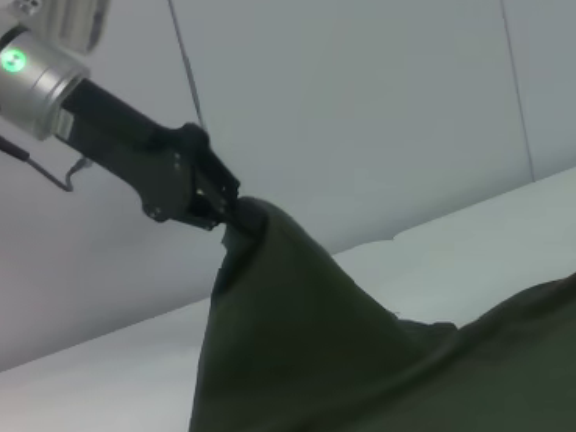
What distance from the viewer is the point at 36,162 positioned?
89.0 centimetres

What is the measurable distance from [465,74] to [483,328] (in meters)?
0.522

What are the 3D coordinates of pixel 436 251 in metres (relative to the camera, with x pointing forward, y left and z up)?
(0.908, -0.143, -0.035)

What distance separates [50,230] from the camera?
0.899 meters

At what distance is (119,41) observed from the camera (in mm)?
912

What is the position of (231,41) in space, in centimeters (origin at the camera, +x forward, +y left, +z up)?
(95.8, 5.6, 17.6)

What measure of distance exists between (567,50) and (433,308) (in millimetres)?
539

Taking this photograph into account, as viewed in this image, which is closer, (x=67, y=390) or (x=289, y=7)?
(x=67, y=390)

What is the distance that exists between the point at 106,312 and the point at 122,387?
194 millimetres

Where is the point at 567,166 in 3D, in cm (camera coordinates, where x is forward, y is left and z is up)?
(116.1, -34.9, 6.2)

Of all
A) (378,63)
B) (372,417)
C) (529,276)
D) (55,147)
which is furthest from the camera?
(378,63)

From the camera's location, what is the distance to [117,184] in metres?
0.921

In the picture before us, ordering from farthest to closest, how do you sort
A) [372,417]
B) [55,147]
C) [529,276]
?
[55,147] → [529,276] → [372,417]

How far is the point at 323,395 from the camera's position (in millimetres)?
585

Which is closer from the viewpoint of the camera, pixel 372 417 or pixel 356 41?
pixel 372 417

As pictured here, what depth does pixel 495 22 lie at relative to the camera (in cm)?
109.2

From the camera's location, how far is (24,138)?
87.8 cm

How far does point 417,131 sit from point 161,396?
490mm

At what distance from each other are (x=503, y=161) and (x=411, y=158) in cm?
13.2

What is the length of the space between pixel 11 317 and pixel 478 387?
0.497 m

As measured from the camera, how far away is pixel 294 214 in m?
0.998

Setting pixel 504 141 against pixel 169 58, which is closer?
pixel 169 58

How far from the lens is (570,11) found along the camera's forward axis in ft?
3.732
